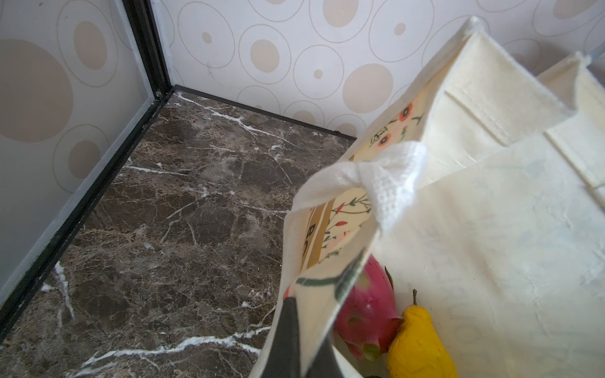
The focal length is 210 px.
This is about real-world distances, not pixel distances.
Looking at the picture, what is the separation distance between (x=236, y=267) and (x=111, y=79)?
0.36m

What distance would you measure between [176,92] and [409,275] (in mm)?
526

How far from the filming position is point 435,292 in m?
0.27

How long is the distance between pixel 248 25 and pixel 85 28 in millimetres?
234

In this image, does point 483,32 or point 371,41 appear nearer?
point 483,32

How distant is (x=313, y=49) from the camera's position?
0.40m

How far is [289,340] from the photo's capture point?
6.7 cm

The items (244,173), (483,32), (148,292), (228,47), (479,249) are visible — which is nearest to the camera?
(483,32)

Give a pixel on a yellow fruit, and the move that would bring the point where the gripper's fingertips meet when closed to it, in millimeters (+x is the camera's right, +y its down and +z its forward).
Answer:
(419, 340), offset (129, 99, 131)

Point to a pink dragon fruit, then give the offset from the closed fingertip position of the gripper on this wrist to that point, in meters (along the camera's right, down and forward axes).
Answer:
(366, 314), offset (0.075, 0.078, 0.140)

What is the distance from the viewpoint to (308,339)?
6.3 centimetres

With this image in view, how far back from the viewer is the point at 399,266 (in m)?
0.30

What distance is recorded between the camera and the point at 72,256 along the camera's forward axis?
0.26 metres

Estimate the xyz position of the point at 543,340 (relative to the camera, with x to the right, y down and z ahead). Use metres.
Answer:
(0.227, 0.131, 0.197)

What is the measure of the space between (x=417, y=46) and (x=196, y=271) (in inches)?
19.97

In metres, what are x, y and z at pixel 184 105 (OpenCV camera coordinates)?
(-0.231, -0.157, 0.428)

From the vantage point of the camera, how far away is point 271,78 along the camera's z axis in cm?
45.4

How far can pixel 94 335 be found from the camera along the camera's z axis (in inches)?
9.10

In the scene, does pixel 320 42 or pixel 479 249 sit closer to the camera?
pixel 479 249
